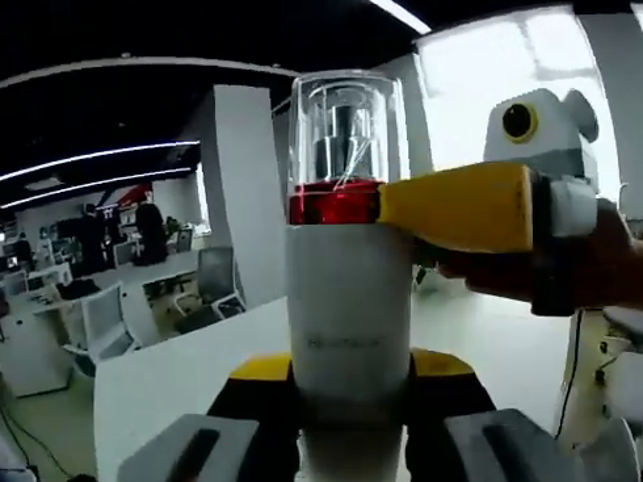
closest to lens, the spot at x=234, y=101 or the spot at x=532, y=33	the spot at x=532, y=33
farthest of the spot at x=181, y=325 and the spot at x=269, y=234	the spot at x=269, y=234
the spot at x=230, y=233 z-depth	286 centimeters
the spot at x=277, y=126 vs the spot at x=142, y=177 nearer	the spot at x=277, y=126
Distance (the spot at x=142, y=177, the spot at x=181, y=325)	425 centimeters
